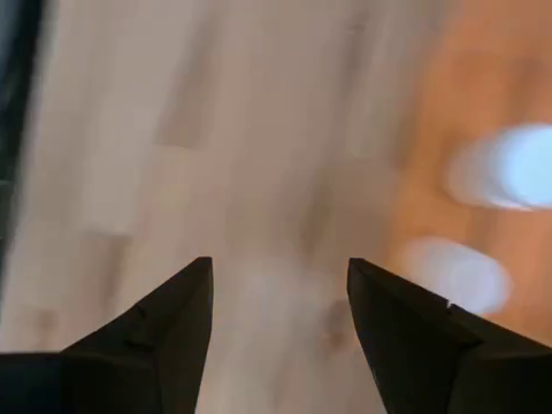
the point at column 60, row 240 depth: 25.6 cm
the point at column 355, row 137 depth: 24.1 cm
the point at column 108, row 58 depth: 25.1 cm
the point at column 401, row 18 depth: 23.7 cm
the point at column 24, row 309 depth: 25.9 cm
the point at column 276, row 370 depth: 24.9 cm
